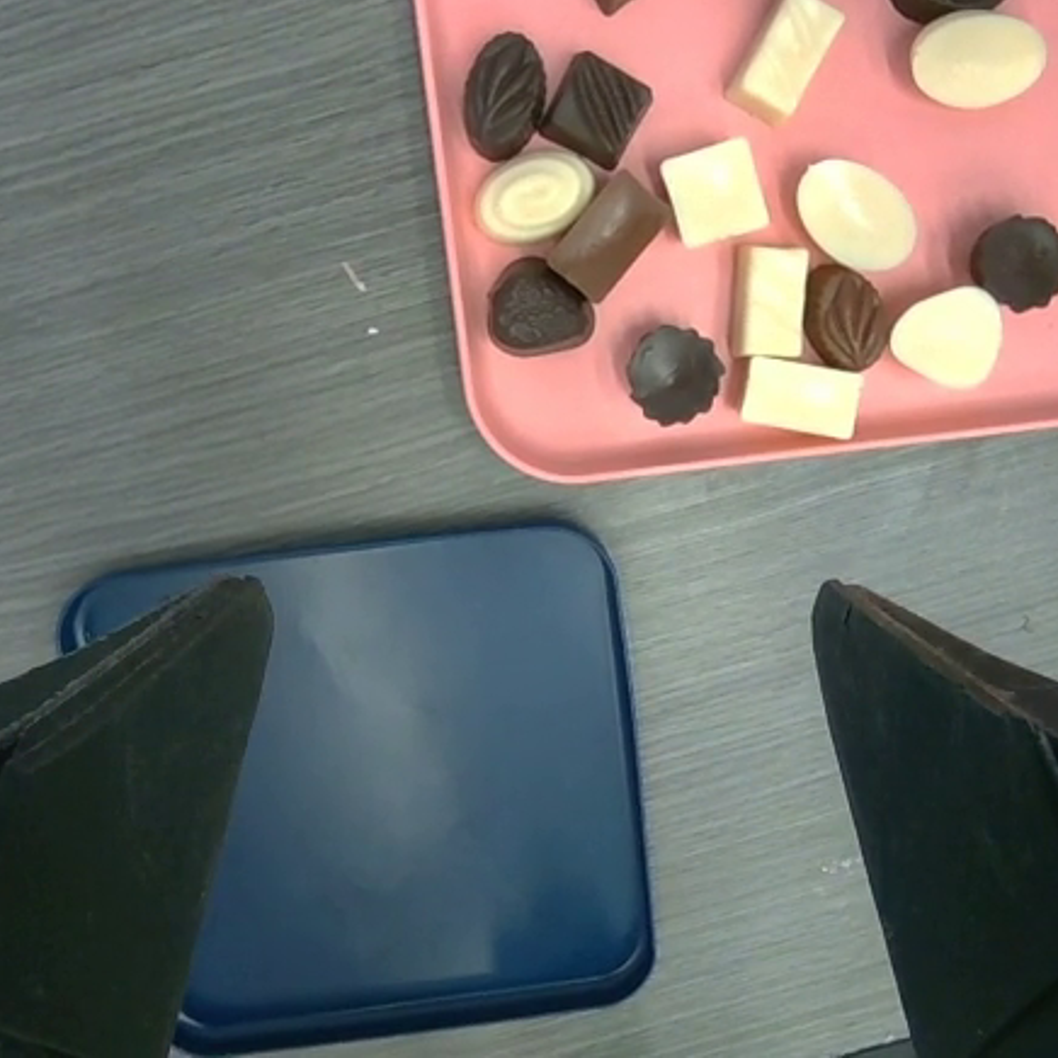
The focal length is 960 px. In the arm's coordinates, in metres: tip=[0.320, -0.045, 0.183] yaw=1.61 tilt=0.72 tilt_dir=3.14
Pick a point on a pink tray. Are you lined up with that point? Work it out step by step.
Pink tray: pixel (561, 416)
Spot straight below the gripper: (526, 459)
Error right in the picture ≈ 0.012 m
Error up in the picture ≈ 0.014 m
Picture right, in the arm's axes = (cos(yaw), sin(yaw)) = (cos(1.61), sin(1.61)) = (-0.039, 0.999)
Picture up, in the arm's axes = (-sin(yaw), cos(yaw)) = (-0.999, -0.039)
Move = error right × picture right + error up × picture up = 0.012 × (-0.039, 0.999) + 0.014 × (-0.999, -0.039) = (-0.014, 0.011) m
Goal = tip + move = (0.320, -0.045) + (-0.014, 0.011) = (0.306, -0.034) m
Distance to move = √((-0.014)² + 0.011²) = 0.018 m
Lined up (within 0.02 m)? 0.018 < 0.02, so yes
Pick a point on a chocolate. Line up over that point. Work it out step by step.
Chocolate: pixel (598, 110)
Spot straight below the gripper: (526, 459)
Error right in the picture ≈ 0.021 m
Error up in the picture ≈ 0.104 m
Picture right, in the arm's axes = (cos(yaw), sin(yaw)) = (cos(1.61), sin(1.61)) = (-0.039, 0.999)
Picture up, in the arm's axes = (-sin(yaw), cos(yaw)) = (-0.999, -0.039)
Move = error right × picture right + error up × picture up = 0.021 × (-0.039, 0.999) + 0.104 × (-0.999, -0.039) = (-0.105, 0.017) m
Goal = tip + move = (0.320, -0.045) + (-0.105, 0.017) = (0.215, -0.028) m
Distance to move = √((-0.105)² + 0.017²) = 0.106 m
Lined up before moving (within 0.02 m)? 0.106 ≥ 0.02, so no
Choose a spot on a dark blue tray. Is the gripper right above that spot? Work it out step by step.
Dark blue tray: pixel (430, 865)
Spot straight below the gripper: (526, 459)
Error right in the picture ≈ -0.036 m
Error up in the picture ≈ -0.150 m
Picture right, in the arm's axes = (cos(yaw), sin(yaw)) = (cos(1.61), sin(1.61)) = (-0.039, 0.999)
Picture up, in the arm's axes = (-sin(yaw), cos(yaw)) = (-0.999, -0.039)
Move = error right × picture right + error up × picture up = -0.036 × (-0.039, 0.999) + (-0.150) × (-0.999, -0.039) = (0.151, -0.030) m
Goal = tip + move = (0.320, -0.045) + (0.151, -0.030) = (0.471, -0.075) m
Distance to move = √(0.151² + (-0.030)²) = 0.154 m
Lined up (within 0.02 m)? 0.154 ≥ 0.02, so no
